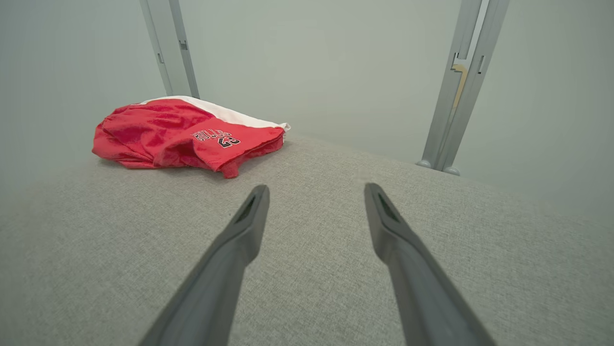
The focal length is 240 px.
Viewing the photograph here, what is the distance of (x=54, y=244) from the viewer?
0.768 feet

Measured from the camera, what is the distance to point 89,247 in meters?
0.227

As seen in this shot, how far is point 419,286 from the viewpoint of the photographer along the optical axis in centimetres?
6.3

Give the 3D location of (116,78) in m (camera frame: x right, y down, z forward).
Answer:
(-0.684, -0.340, 0.837)

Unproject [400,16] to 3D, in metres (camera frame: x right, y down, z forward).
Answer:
(0.210, -0.352, 0.529)

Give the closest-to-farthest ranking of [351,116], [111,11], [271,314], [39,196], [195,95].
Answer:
[271,314] < [39,196] < [351,116] < [111,11] < [195,95]

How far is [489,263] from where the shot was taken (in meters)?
0.199

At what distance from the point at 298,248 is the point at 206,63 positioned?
0.993 m

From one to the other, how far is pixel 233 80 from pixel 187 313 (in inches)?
38.58

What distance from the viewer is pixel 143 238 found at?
0.232m

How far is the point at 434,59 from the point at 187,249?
1.963 feet

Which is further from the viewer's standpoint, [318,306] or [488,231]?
[488,231]

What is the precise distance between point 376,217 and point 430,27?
58.5 cm

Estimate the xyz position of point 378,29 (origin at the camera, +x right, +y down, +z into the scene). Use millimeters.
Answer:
(171, -343, 564)

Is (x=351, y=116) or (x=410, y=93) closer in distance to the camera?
(x=410, y=93)

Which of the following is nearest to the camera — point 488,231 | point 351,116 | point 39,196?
point 488,231

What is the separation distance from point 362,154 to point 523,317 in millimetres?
275

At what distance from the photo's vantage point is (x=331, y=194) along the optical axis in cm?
28.2

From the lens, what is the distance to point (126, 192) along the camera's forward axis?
299mm

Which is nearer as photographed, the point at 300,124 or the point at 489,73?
the point at 489,73

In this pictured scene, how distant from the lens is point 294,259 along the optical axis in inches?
8.08

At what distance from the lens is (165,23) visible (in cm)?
91.6

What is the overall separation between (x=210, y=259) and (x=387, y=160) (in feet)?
1.131
